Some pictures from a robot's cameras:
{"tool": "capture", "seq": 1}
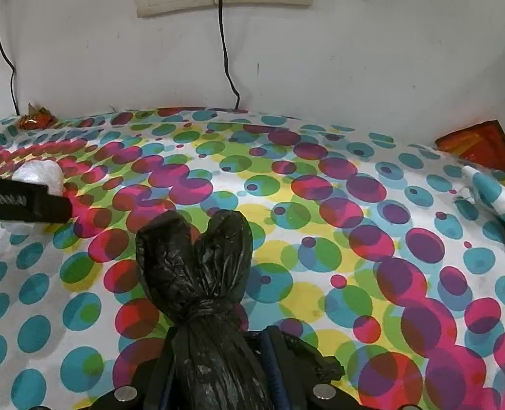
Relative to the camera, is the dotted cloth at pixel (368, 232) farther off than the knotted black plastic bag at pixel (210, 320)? Yes.
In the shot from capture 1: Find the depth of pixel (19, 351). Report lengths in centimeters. About 11.1 cm from the camera.
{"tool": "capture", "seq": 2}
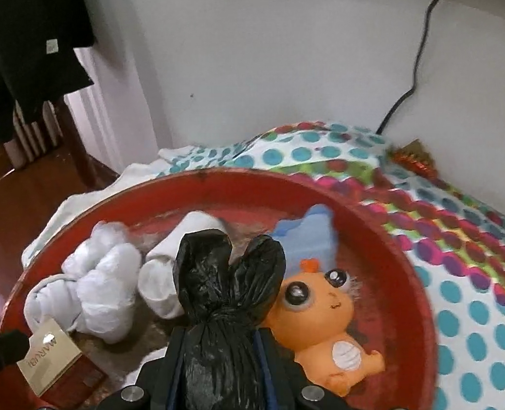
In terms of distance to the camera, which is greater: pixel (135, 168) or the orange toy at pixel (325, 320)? It's pixel (135, 168).
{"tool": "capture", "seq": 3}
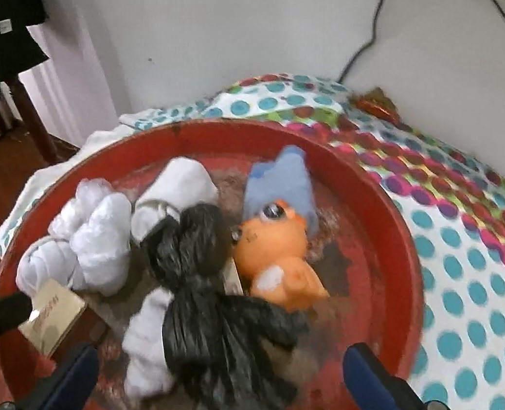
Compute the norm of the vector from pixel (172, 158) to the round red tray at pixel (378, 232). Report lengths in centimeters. About 21.8 cm.
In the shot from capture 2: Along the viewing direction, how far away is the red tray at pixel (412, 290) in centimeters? I'd say 17.7 cm.
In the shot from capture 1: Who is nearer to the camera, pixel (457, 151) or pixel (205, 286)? I'd say pixel (205, 286).
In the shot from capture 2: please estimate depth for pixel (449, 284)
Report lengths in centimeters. Roughly 22.1 cm from the viewpoint.
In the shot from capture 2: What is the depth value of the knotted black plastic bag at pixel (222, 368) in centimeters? Close to 8.4 cm.
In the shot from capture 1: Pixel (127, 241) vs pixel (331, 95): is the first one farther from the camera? No.
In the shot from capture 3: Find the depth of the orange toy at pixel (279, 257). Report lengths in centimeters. About 17.8 cm from the camera.
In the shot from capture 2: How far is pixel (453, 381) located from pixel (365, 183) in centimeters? I'd say 22.7 cm.
